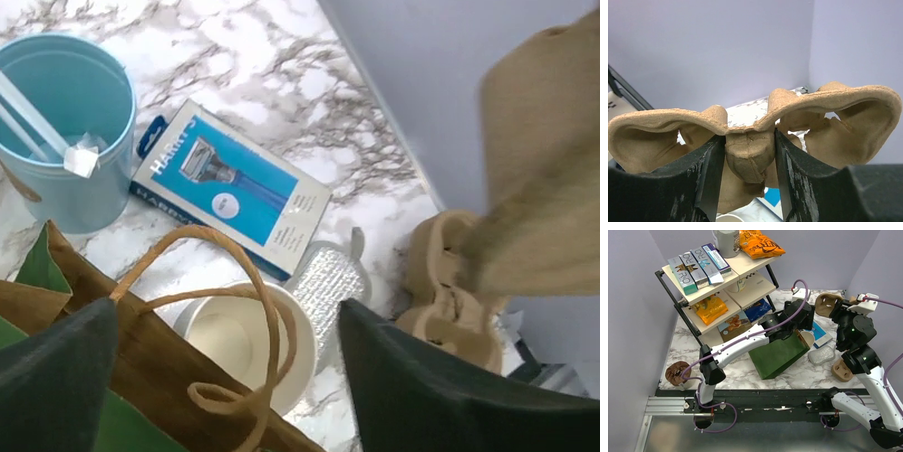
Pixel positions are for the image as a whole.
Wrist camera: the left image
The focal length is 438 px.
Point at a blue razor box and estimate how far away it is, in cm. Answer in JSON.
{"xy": [233, 190], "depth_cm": 45.8}
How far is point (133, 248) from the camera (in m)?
0.444
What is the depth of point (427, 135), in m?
0.585
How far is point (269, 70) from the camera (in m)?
0.543
